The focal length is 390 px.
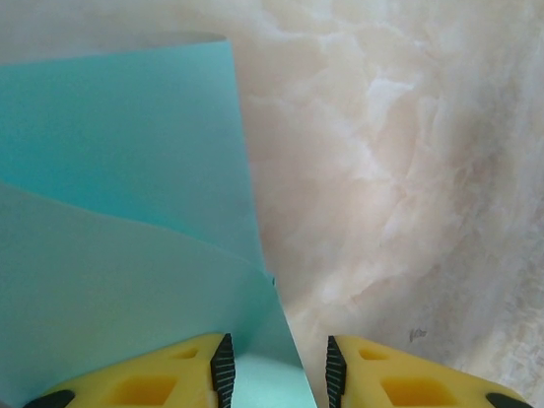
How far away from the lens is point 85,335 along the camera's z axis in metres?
0.069

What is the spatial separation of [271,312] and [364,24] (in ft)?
0.252

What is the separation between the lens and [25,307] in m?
0.062

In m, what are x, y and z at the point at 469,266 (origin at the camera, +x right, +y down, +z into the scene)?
(0.094, 0.030, 0.183)

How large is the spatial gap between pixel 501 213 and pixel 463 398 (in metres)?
0.158

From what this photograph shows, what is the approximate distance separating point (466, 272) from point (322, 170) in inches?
4.73

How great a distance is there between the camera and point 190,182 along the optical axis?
76mm

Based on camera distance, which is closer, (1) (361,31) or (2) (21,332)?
(2) (21,332)

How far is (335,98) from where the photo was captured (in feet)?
0.321

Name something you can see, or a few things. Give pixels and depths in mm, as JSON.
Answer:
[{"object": "sheet", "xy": [104, 218], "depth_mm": 66}]

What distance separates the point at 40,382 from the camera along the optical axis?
0.220ft

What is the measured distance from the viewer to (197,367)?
7.2 cm

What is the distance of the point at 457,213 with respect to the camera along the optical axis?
0.160m

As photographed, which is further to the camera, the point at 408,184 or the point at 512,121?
the point at 512,121

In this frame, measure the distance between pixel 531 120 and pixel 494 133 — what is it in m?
0.043

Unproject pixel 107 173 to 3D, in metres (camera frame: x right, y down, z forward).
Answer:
(-0.027, -0.005, 0.065)

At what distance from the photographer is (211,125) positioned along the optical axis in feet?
0.247
